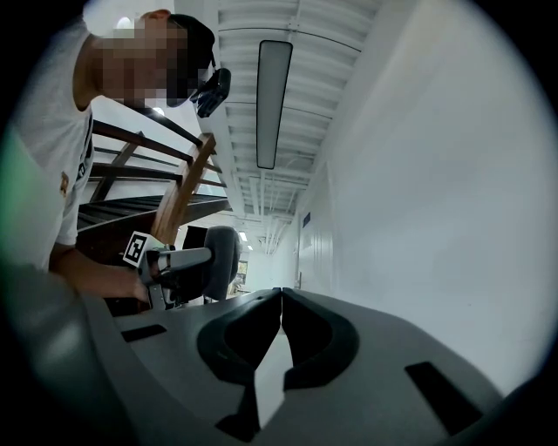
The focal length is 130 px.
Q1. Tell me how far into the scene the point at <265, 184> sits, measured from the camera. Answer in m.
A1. Around 1.88 m.

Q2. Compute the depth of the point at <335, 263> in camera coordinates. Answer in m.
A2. Around 0.83 m.

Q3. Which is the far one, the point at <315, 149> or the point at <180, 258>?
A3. The point at <315, 149>.

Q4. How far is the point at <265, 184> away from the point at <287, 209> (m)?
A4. Around 1.04 m.

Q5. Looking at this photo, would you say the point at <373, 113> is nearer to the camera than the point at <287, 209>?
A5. Yes.

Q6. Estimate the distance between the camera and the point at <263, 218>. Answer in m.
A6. Around 3.02 m.

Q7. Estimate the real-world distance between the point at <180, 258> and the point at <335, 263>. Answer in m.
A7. Around 0.86 m.

